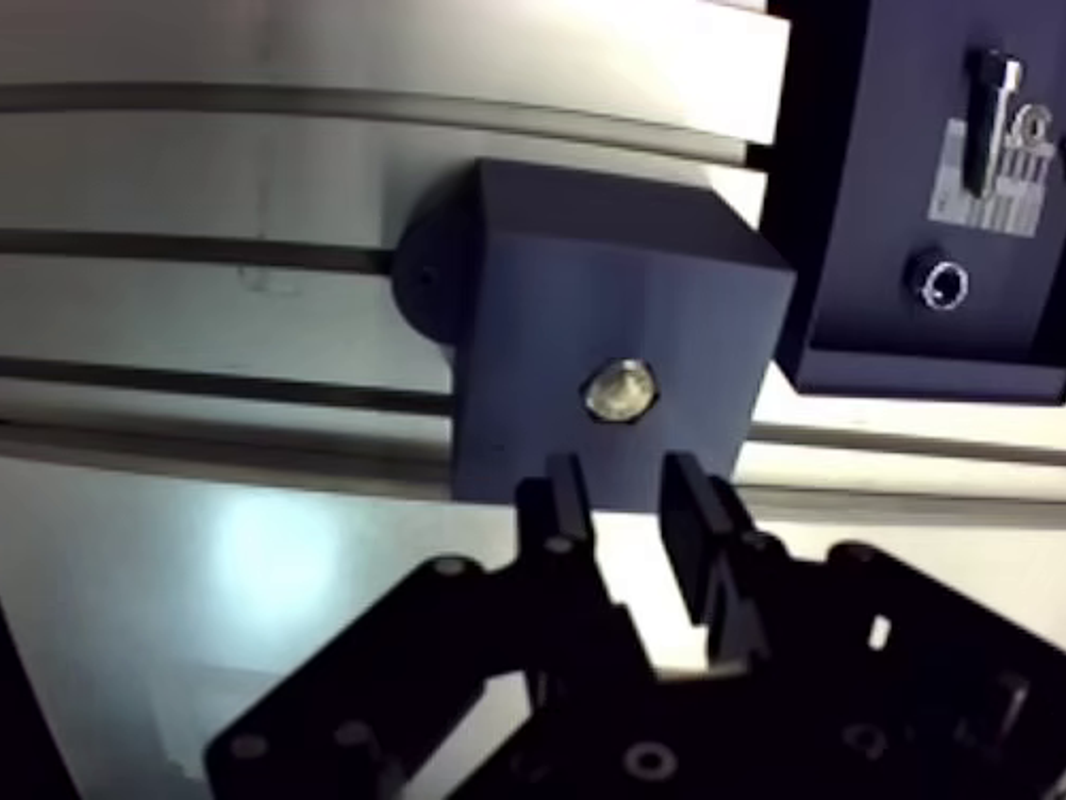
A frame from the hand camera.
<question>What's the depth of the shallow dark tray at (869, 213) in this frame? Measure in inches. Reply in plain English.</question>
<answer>The distance from the camera to the shallow dark tray at (869, 213) is 9.3in.</answer>
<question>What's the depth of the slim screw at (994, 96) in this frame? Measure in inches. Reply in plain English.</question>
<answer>The distance from the camera to the slim screw at (994, 96) is 8.1in.</answer>
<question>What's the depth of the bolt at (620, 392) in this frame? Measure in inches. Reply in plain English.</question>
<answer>The distance from the camera to the bolt at (620, 392) is 7.7in.</answer>
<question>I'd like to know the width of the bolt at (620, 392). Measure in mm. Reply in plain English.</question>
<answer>The real-world width of the bolt at (620, 392) is close to 18mm.</answer>
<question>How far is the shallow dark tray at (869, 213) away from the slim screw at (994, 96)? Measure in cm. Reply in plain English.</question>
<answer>The real-world distance between the shallow dark tray at (869, 213) and the slim screw at (994, 96) is approximately 6.0cm.</answer>
